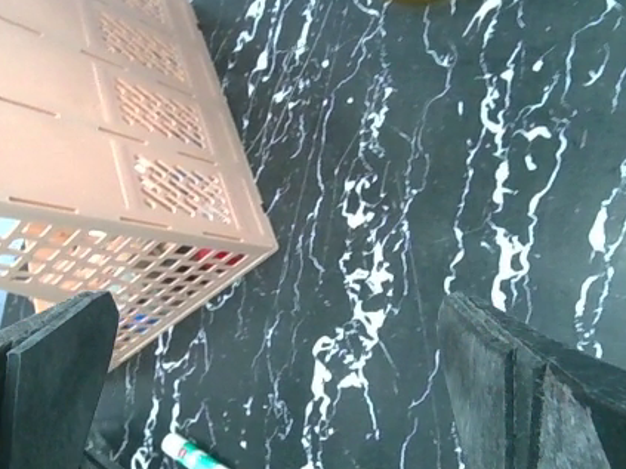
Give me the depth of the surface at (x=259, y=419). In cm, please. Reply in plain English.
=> About 50.9 cm.
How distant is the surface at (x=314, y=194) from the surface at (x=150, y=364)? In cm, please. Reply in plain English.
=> Looks like 26.6 cm.
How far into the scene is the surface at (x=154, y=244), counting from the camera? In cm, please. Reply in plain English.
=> Somewhere near 43.8 cm.
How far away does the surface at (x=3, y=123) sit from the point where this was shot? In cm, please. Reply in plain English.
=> Close to 36.1 cm.
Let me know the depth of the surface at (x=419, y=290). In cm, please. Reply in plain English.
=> About 43.2 cm from the camera.
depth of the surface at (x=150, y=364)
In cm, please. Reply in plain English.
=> 61.1 cm from the camera.
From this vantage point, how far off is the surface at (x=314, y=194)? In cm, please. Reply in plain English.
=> Approximately 50.5 cm.
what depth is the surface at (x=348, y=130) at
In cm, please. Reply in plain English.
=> It's roughly 49.2 cm from the lens.
